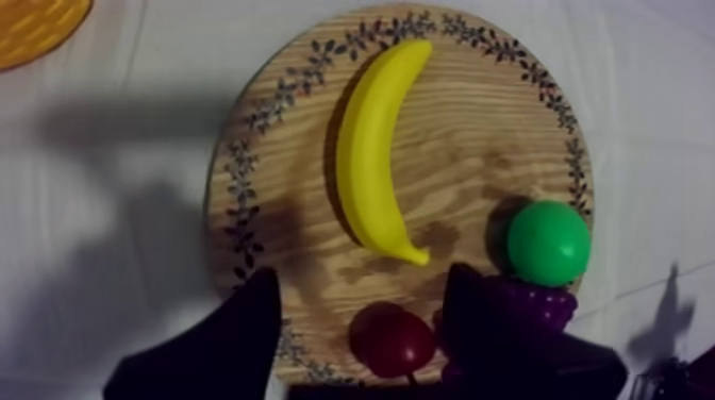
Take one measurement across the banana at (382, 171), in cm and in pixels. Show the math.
Physical size ≈ 13.6 cm
Endpoints: (381, 254), (384, 53)
Size in pixels = √((384 - 381)² + (254 - 53)²) = 201 px
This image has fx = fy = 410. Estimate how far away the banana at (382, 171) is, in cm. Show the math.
Depth = focal length · physical size / size in pixels = 410 · 13.6 / 201 = 27.7 cm
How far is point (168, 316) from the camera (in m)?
0.261
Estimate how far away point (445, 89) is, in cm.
30.8
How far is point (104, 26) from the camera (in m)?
0.238
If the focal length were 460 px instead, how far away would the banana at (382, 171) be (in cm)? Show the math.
Depth = focal length · physical size / size in pixels = 460 · 13.6 / 201 = 31.1 cm
